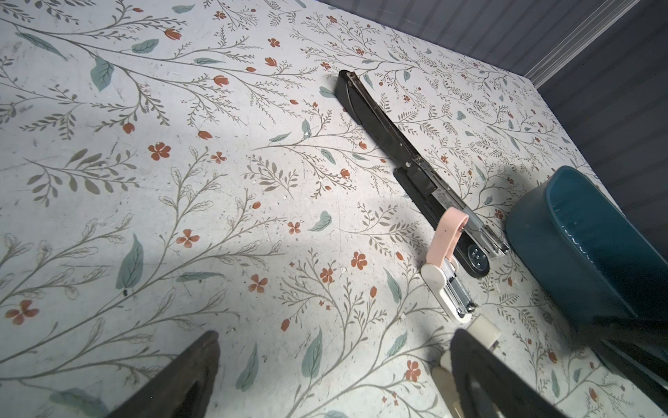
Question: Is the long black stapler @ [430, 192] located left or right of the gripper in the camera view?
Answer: Right

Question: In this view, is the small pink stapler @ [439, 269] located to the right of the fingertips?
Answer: Yes

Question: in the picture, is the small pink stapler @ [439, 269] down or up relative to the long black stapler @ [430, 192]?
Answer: Down

